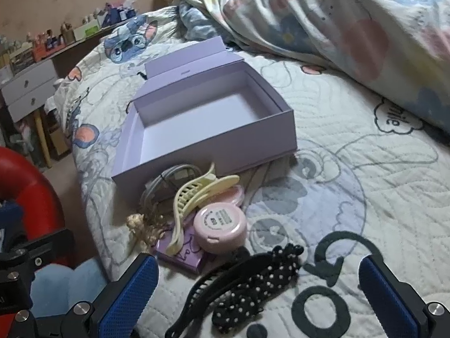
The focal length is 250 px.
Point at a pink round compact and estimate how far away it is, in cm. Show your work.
Pixel: (220, 224)
Endpoints: (194, 231), (246, 224)
Span in pixels = √((246 − 194)² + (231 − 224)²) = 52 px
Actual span ≈ 4.7 cm
Distance = focal length × actual span ÷ span in pixels = 250 × 4.7 ÷ 52 = 22.6 cm
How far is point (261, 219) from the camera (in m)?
0.254
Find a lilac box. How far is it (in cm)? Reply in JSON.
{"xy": [202, 108], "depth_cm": 41.6}
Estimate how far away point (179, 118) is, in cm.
41.2
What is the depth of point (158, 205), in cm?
27.4
